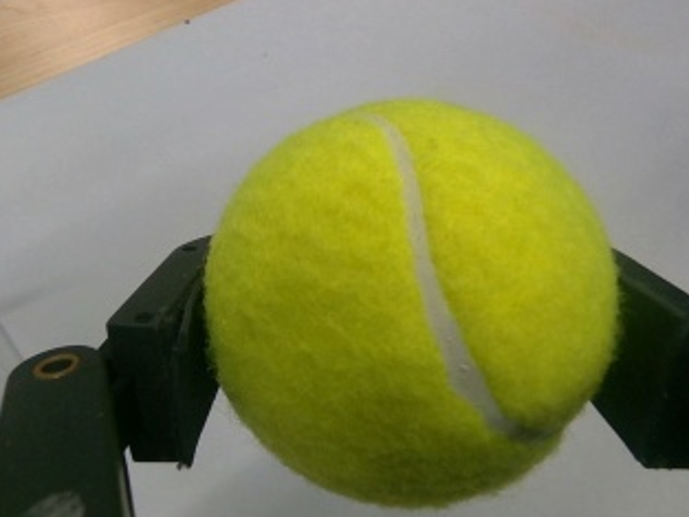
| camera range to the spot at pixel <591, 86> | 0.352 m |
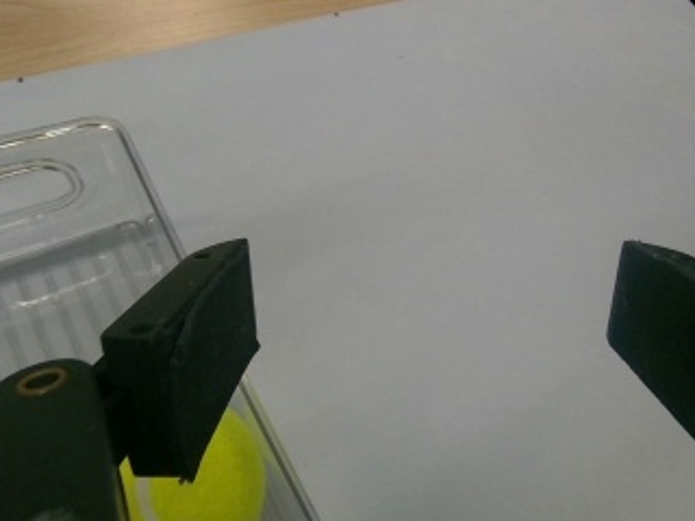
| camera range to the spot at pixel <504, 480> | 0.232 m |
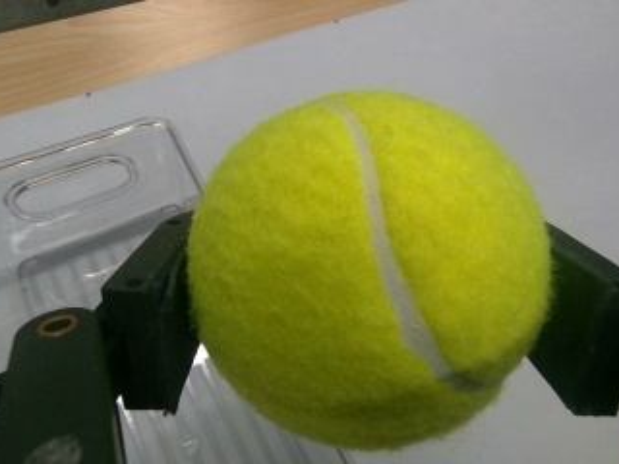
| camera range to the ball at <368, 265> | 0.060 m |
